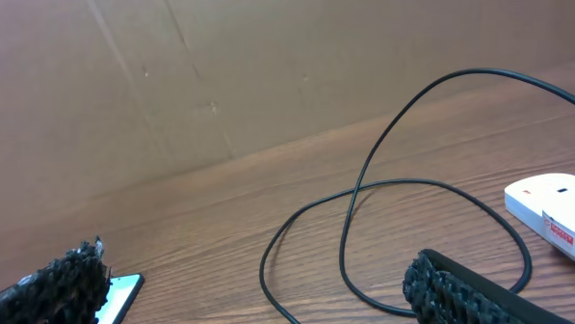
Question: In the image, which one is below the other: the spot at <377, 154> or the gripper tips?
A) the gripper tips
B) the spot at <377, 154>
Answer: A) the gripper tips

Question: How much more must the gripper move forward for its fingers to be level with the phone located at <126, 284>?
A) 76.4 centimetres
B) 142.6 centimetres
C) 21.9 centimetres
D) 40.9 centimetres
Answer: C) 21.9 centimetres

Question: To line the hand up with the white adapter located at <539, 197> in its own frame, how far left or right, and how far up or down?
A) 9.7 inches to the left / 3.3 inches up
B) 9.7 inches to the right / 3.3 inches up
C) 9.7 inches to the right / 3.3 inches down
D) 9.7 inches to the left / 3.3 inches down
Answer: C) 9.7 inches to the right / 3.3 inches down

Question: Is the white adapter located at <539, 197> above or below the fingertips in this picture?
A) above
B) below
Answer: A) above

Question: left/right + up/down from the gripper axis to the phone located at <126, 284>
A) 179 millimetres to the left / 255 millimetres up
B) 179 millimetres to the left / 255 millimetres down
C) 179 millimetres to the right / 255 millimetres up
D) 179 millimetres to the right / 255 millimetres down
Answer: B) 179 millimetres to the left / 255 millimetres down

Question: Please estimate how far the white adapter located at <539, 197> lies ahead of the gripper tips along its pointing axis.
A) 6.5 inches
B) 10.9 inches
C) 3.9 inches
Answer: A) 6.5 inches

